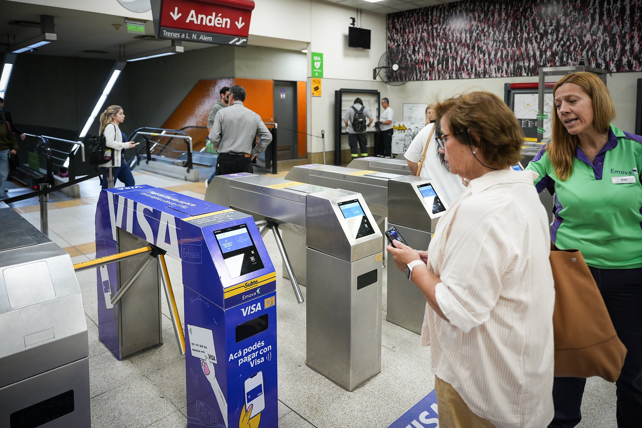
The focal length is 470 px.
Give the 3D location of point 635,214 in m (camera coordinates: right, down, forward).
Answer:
(1.00, 0.00, 1.48)

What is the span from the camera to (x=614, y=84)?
23.8ft

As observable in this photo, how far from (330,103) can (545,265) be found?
26.8ft

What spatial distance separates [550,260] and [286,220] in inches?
55.6

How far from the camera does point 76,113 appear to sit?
13.7 metres

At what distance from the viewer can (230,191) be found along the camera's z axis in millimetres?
2846

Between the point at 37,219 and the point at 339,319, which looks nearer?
the point at 339,319

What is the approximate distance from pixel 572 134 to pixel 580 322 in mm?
692

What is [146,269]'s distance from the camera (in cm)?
236

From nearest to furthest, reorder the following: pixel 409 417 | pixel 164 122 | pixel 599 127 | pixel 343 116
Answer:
pixel 599 127 < pixel 409 417 < pixel 343 116 < pixel 164 122

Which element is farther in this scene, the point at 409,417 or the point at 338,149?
the point at 338,149

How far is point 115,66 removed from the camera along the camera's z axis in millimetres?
11141

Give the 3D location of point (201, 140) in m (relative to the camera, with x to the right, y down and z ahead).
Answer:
(-2.70, -1.66, 10.52)

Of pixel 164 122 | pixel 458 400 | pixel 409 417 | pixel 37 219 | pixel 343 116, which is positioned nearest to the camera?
pixel 458 400

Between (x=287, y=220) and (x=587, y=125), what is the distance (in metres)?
1.38

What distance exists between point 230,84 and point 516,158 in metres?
9.12

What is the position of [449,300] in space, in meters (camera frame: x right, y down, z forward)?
(0.27, 0.18, 0.96)

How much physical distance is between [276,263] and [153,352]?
1593mm

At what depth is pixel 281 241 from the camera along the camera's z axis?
8.34 ft

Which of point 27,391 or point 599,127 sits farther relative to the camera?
point 599,127

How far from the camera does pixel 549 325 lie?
1057 mm

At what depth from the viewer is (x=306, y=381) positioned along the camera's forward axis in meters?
2.23

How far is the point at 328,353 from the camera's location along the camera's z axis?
7.30ft
